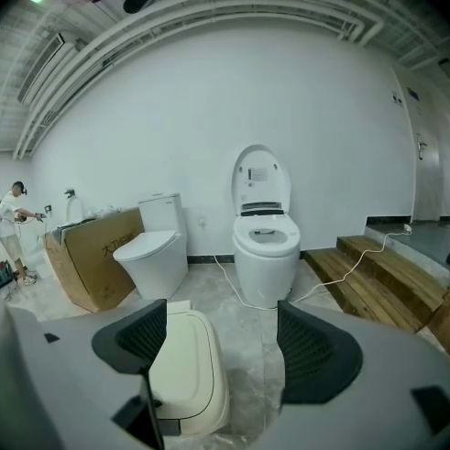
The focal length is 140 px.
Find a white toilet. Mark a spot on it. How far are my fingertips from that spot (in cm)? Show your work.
Where the fingertips would meet: at (212, 299), depth ≈ 10.7 cm
White toilet: at (267, 238), depth ≈ 92.7 cm
Forward = object depth − fingertip depth = 92.7 − 10.7 = 82.0 cm
Right of the fingertips ≈ 32.8 cm
Down from the fingertips ≈ -2.4 cm
Total distance = √(forward² + right² + down²) = √(82.0² + 32.8² + (-2.4)²) = 88.3 cm
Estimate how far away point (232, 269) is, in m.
1.197
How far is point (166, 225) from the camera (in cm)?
106.9
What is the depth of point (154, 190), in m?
1.194
